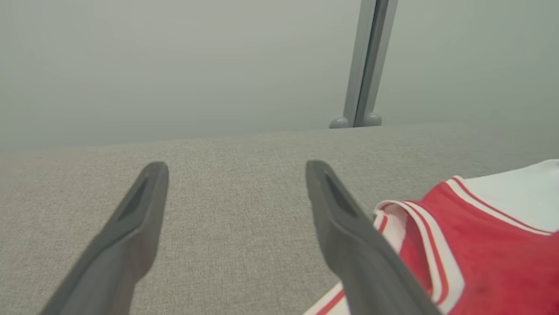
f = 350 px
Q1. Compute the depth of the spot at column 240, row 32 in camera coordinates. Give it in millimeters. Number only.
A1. 595

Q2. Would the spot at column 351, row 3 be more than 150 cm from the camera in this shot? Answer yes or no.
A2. No

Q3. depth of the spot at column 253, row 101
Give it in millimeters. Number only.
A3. 669

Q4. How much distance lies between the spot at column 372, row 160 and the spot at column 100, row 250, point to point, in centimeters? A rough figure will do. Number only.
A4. 30

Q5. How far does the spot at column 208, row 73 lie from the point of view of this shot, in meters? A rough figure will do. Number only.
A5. 0.62

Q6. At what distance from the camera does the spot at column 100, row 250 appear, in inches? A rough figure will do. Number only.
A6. 3

